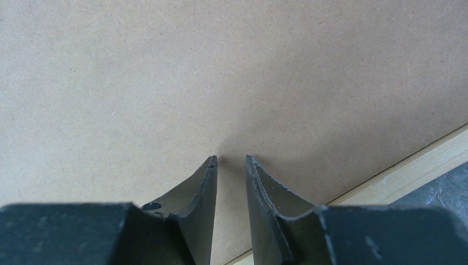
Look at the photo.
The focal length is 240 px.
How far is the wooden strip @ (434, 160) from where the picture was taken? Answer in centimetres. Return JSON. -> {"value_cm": 13.5}
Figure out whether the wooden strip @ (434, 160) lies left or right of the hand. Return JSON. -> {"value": "right"}
